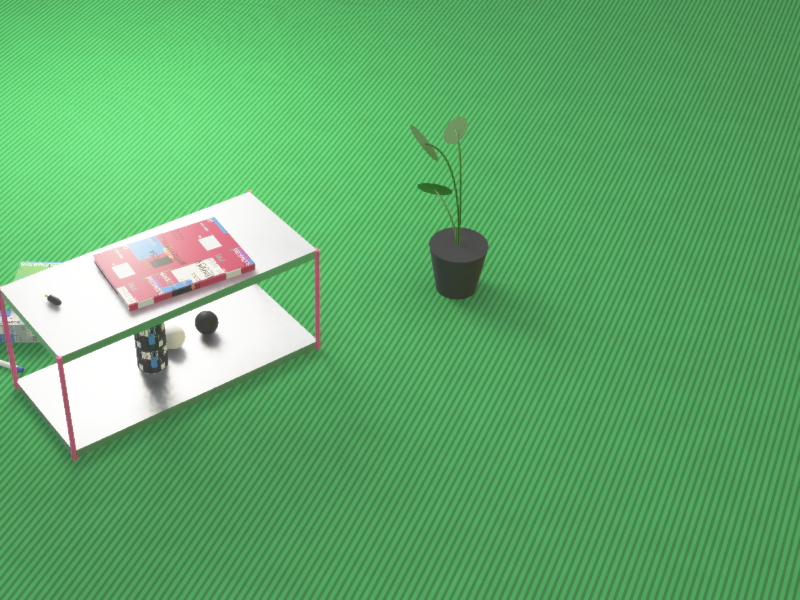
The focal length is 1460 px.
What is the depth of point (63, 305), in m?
2.31
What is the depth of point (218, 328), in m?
2.58
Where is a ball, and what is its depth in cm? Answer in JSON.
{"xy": [174, 336], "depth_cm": 250.7}
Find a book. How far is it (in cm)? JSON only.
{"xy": [172, 263], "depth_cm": 237.9}
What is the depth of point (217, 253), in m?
2.40
